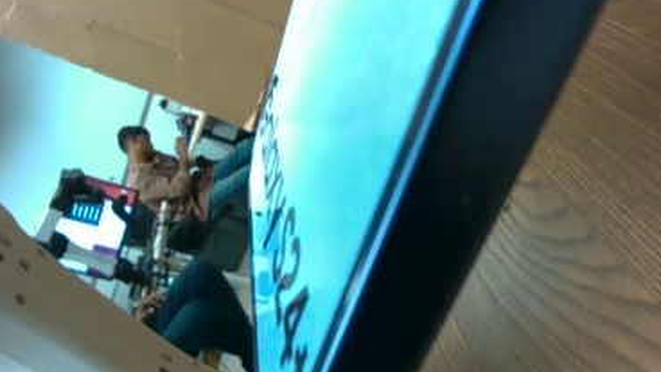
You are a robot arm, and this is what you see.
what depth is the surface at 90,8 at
Close to 0.71 m.
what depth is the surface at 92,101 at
Close to 3.61 m.
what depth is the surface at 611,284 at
Close to 0.31 m.
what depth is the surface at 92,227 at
Close to 3.26 m.
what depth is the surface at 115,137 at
Close to 3.69 m.
